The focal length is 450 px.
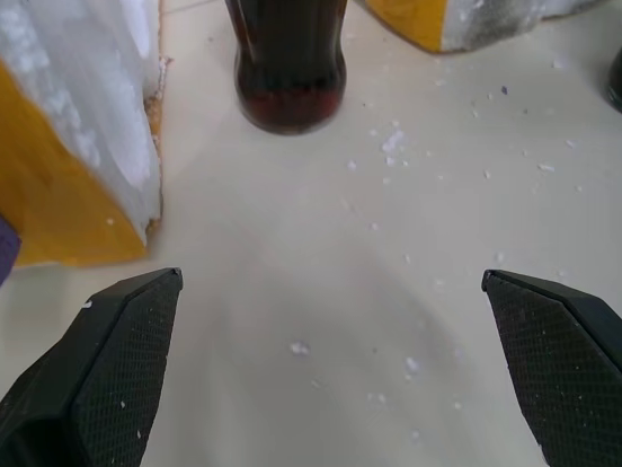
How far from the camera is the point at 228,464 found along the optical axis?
0.139 metres

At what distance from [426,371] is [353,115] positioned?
0.136 metres

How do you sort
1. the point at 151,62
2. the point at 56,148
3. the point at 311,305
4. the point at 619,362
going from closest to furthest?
the point at 619,362
the point at 56,148
the point at 311,305
the point at 151,62

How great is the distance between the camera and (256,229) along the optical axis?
0.637ft

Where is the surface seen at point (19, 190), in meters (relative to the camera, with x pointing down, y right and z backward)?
(-0.013, -0.088, -0.131)

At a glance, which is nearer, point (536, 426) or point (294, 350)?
point (536, 426)

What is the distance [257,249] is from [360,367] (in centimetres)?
6.4

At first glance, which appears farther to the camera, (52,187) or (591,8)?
(591,8)

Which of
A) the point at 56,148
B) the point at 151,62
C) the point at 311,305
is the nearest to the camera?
the point at 56,148

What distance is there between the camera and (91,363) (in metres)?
0.062

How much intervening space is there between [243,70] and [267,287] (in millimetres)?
109

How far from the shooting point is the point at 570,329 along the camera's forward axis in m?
0.073

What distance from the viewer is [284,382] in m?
0.155

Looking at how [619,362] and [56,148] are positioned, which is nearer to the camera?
[619,362]

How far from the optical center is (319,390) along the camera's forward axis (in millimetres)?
154

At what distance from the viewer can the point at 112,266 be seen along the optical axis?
18.5cm

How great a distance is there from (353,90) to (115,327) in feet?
0.679

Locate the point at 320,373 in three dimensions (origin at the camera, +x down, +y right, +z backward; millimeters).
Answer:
(50, 3, -157)

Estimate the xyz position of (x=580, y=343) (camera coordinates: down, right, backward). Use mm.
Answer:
(17, 42, -70)

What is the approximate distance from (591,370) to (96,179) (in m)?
0.135

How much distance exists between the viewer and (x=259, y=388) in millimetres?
154

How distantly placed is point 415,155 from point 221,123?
0.329ft

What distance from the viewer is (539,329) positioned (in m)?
0.083
